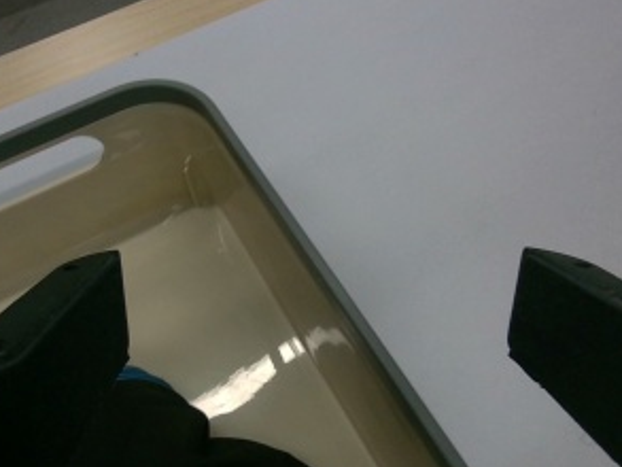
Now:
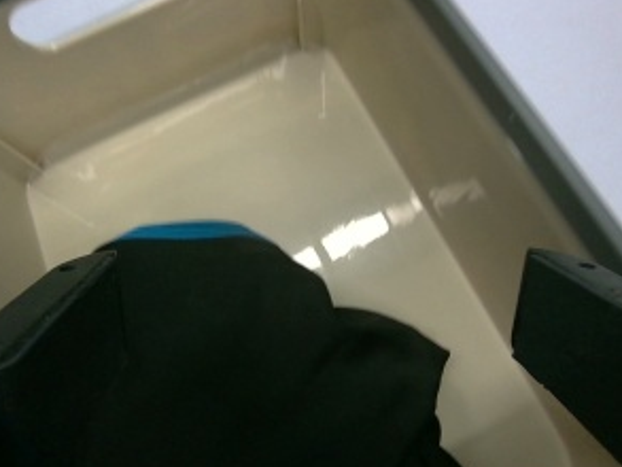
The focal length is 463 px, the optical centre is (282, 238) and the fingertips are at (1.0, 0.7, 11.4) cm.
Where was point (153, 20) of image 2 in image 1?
[62, 192]
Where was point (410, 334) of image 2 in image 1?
[278, 459]
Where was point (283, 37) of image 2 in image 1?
[178, 198]
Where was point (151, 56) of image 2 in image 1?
[62, 220]
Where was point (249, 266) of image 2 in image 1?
[128, 405]
